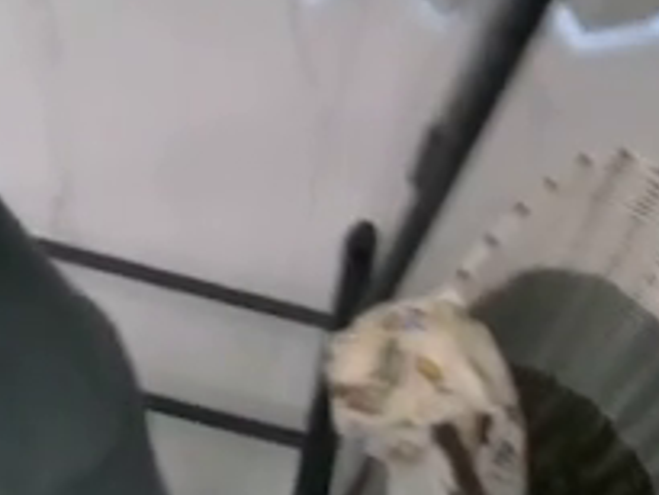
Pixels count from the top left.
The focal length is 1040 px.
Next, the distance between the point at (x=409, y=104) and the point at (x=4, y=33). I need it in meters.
~0.51 meters
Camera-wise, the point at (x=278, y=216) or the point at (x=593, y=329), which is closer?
the point at (x=593, y=329)
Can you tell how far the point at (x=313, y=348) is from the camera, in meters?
~1.17 meters
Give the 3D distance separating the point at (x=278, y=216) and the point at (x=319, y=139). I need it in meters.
~0.12 meters
